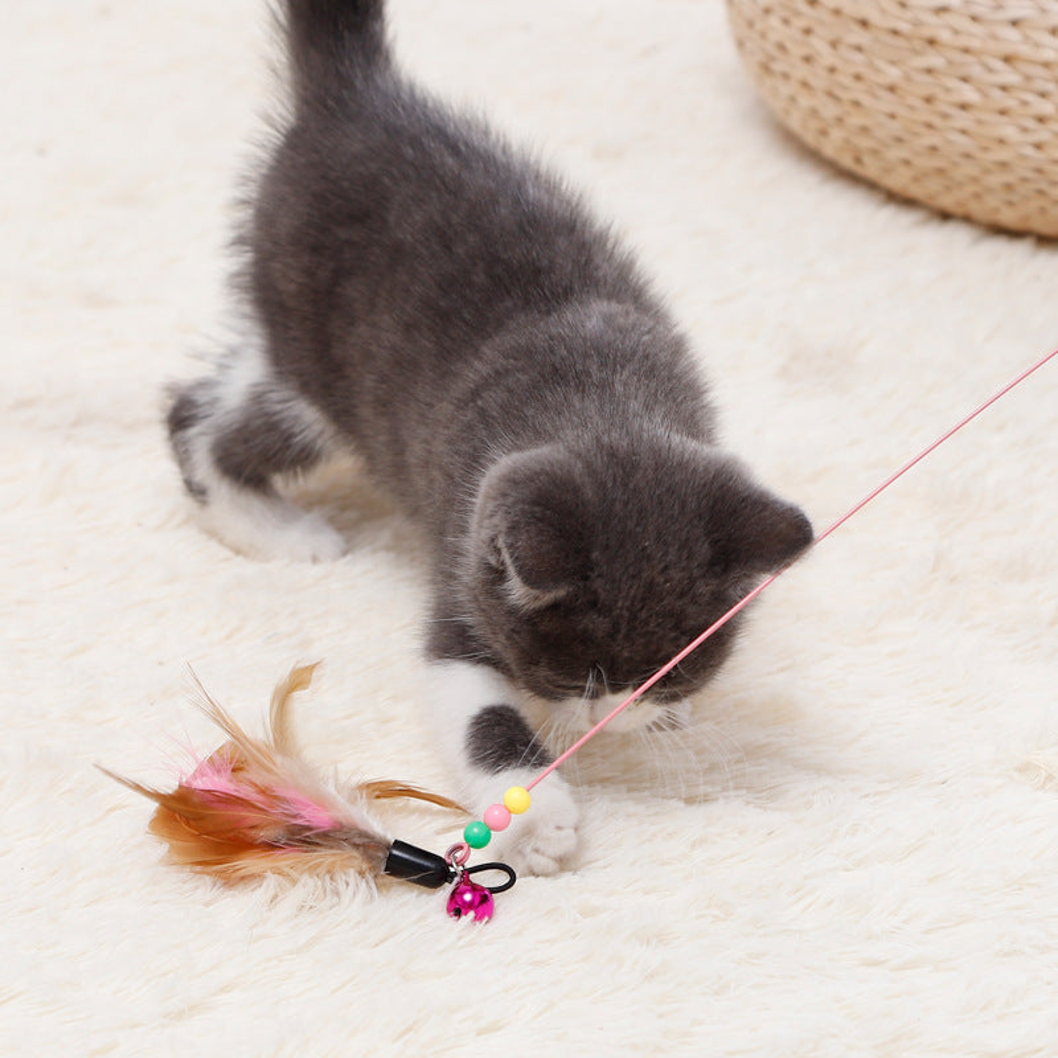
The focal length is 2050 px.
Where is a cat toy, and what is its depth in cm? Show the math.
Position in the image: (331, 819)
Edges: (185, 865), (1052, 356)
Apparent span = sqrt((1052 - 185)**2 + (865 - 356)**2) = 1005 px
Actual span ~ 24.5 cm
Depth = focal length * actual span / apparent span = 2050 * 24.5 / 1005 = 50.0 cm
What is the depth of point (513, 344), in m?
0.577
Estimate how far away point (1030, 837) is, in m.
0.504
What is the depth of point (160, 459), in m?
0.696
